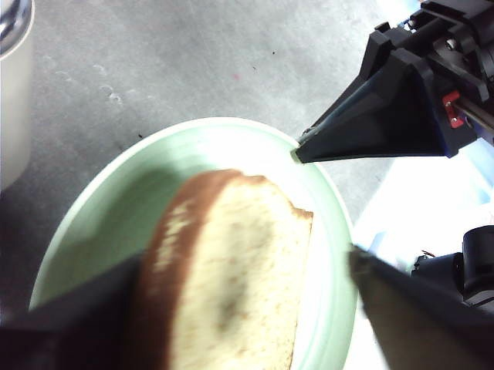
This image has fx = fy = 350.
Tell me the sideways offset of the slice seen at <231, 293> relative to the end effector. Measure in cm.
left 0.6 cm
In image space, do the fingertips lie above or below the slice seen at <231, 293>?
above
